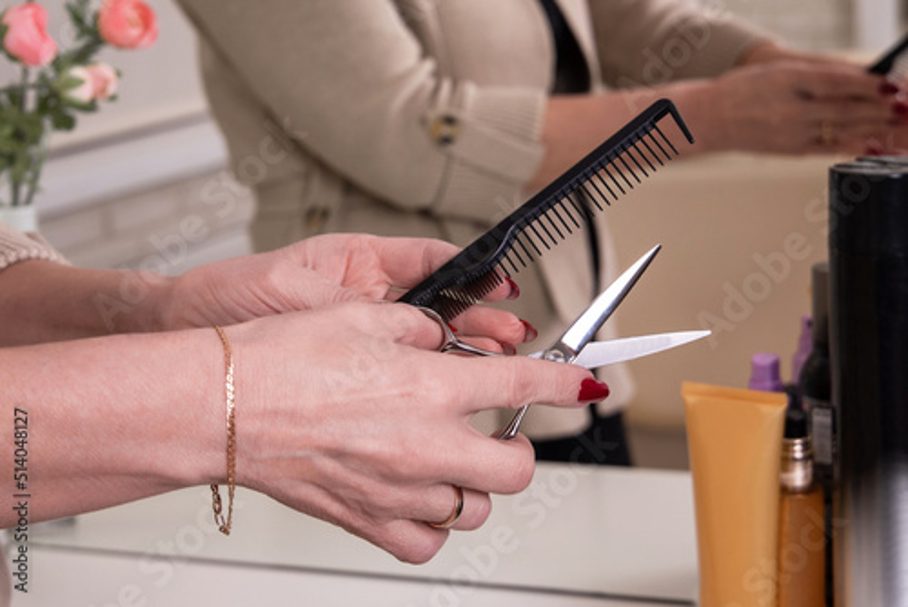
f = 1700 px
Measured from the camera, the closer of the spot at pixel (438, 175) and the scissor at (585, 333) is the scissor at (585, 333).
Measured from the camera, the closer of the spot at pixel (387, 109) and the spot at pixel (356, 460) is the spot at pixel (356, 460).
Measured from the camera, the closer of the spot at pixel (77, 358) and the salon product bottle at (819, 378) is the spot at pixel (77, 358).
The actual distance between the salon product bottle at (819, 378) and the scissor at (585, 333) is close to 15 cm.
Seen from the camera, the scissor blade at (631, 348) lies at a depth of 76 cm.
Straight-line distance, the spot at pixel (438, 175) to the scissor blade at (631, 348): 39 cm.
